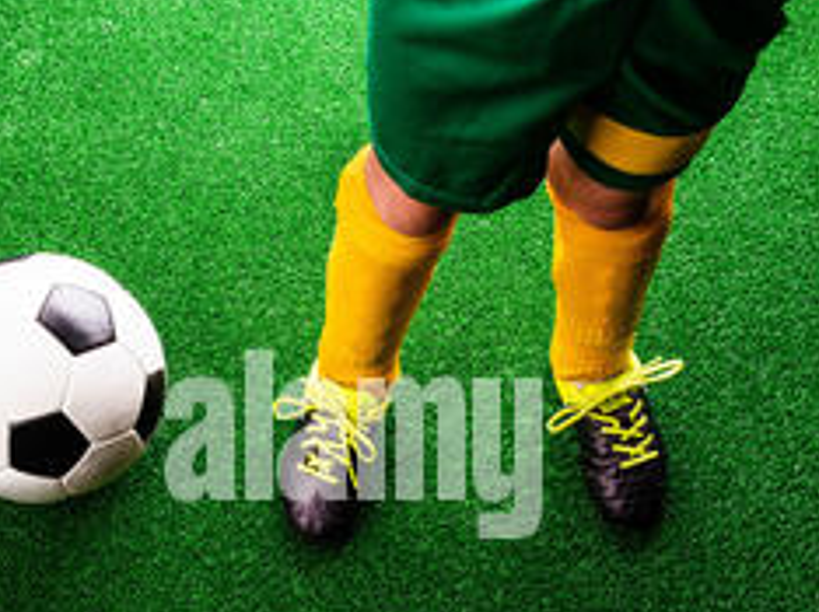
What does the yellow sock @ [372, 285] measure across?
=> 8.0 cm.
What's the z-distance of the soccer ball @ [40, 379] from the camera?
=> 116.1 cm.
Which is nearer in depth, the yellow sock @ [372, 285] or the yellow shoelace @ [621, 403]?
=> The yellow sock.
